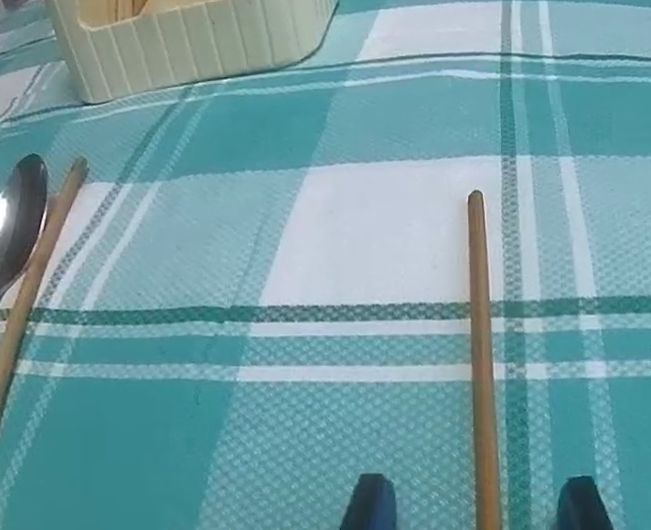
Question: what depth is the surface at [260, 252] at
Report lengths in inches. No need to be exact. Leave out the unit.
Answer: 8

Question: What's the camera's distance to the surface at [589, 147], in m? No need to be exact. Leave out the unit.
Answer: 0.22

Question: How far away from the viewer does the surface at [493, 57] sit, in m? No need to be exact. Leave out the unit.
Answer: 0.29

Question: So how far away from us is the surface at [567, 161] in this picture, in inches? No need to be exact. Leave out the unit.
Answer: 9

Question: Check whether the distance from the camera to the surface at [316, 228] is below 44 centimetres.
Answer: yes

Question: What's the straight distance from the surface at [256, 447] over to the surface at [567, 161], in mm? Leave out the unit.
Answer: 153

